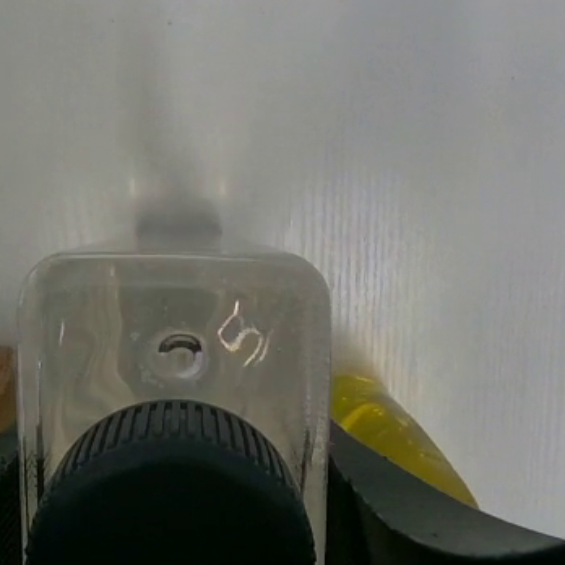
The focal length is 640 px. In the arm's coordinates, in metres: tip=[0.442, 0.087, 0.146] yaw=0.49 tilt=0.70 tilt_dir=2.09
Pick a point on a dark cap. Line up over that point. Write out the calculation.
Dark cap: at (171, 547)
Where the gripper would land: (177, 393)
Offset right in the image ~ 0.001 m
Offset up in the image ~ -0.002 m
Image right, in the arm's axes = (cos(yaw), sin(yaw)) = (cos(0.49), sin(0.49)) = (0.882, 0.471)
Image up, in the arm's axes = (-sin(yaw), cos(yaw)) = (-0.471, 0.882)
Move = offset right * image right + offset up * image up = 0.001 * (0.882, 0.471) + (-0.002) * (-0.471, 0.882) = (0.002, -0.001) m
New position = tip + move = (0.442, 0.087) + (0.002, -0.001) = (0.444, 0.086) m
Length of the move = sqrt(0.002**2 + (-0.001)**2) = 0.002 m
Lined up before moving (within 0.02 m)? 0.002 < 0.02, so yes
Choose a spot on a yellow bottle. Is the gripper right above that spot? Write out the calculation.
Yellow bottle: at (396, 431)
Where the gripper would land: (177, 393)
Offset right in the image ~ 0.076 m
Offset up in the image ~ -0.035 m
Image right, in the arm's axes = (cos(yaw), sin(yaw)) = (cos(0.49), sin(0.49)) = (0.882, 0.471)
Image up, in the arm's axes = (-sin(yaw), cos(yaw)) = (-0.471, 0.882)
Move = offset right * image right + offset up * image up = 0.076 * (0.882, 0.471) + (-0.035) * (-0.471, 0.882) = (0.084, 0.005) m
New position = tip + move = (0.442, 0.087) + (0.084, 0.005) = (0.526, 0.092) m
Length of the move = sqrt(0.084**2 + 0.005**2) = 0.084 m
Lined up (within 0.02 m)? 0.084 >= 0.02, so no
